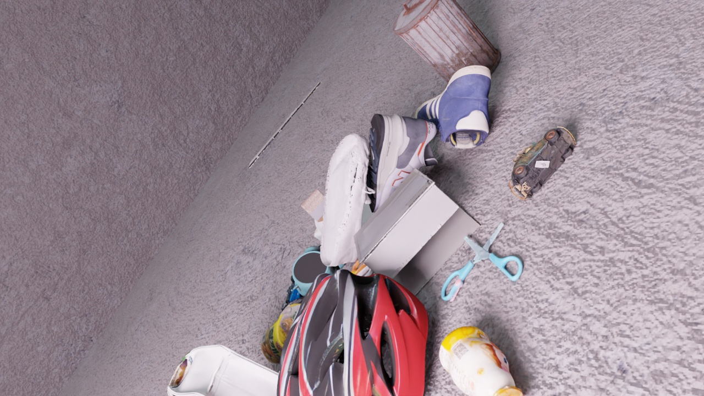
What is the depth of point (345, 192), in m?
0.885
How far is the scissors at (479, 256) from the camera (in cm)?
68.5
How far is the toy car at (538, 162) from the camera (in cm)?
70.4
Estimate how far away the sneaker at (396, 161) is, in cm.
93.8
